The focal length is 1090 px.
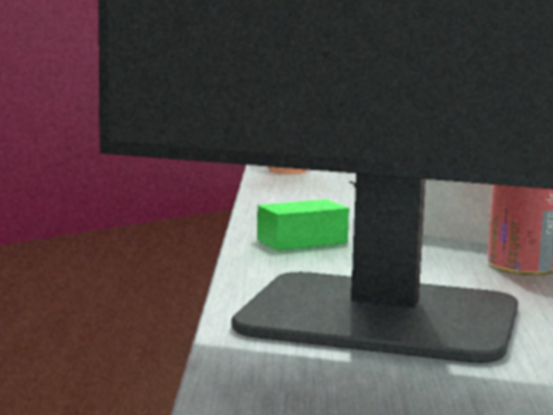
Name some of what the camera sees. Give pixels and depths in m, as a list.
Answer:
- box (302, 223): 1.126 m
- can (526, 230): 1.034 m
- monitor (418, 43): 0.848 m

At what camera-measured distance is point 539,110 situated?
32.72 inches

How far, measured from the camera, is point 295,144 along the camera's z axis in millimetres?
893

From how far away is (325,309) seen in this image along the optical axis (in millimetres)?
893

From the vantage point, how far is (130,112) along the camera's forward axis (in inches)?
36.60

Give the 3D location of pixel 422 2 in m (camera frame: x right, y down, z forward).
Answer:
(0.114, -0.160, 0.841)

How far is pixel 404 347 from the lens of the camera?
0.816 m

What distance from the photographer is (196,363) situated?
0.794 meters

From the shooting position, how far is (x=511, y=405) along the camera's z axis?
0.725 m

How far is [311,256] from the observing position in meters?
1.100

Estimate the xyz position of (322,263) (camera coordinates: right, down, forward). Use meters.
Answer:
(0.045, 0.055, 1.074)
